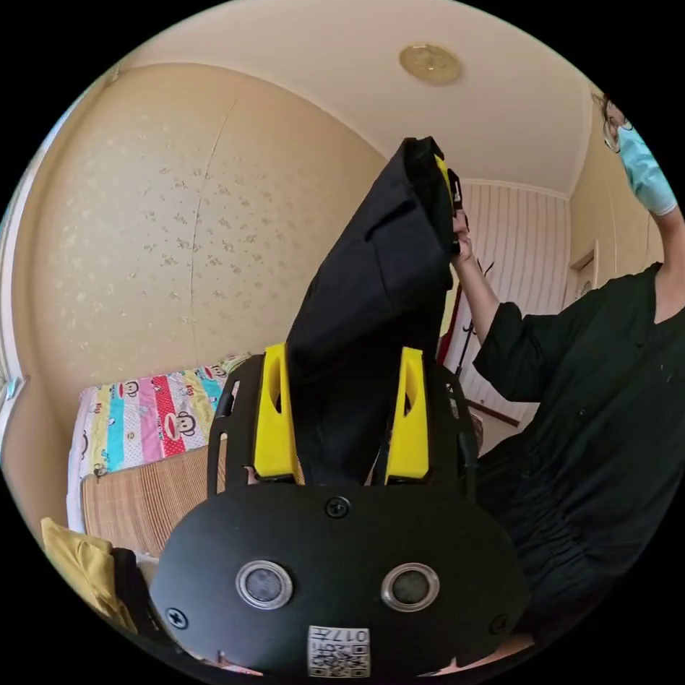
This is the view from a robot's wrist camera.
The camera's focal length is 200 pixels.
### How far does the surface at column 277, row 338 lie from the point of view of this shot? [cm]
205.1

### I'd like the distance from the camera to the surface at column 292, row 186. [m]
1.578

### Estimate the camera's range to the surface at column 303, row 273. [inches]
80.5

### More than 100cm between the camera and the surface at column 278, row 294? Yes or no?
yes

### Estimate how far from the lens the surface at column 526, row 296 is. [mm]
1984

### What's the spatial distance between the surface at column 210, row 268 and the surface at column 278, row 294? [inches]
27.5

